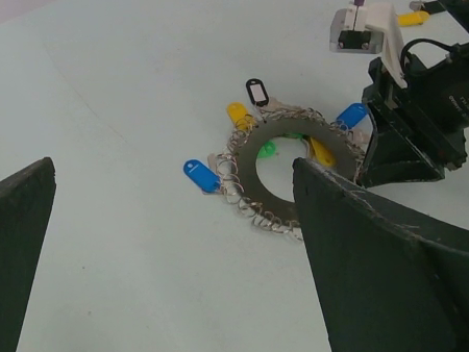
Where does the blue-tagged key located at <204, 178> sit laterally compared with the fingertips? Round it.
Right: 3 cm.
Do you know how far the fingertips are from the yellow key located at <320, 150>? Round it.
35 cm.
Along the approach axis only, how far from the fingertips to the blue-tagged key located at <204, 178>? Round it.
15 cm.
